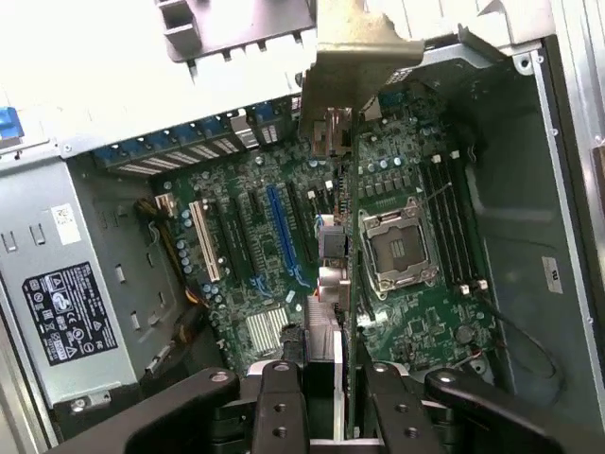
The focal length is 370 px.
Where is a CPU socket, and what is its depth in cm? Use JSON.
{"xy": [398, 251], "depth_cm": 40.7}
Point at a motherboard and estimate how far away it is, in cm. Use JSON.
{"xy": [249, 210], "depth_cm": 40.1}
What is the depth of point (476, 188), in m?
0.397
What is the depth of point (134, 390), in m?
0.264
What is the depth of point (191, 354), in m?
0.318
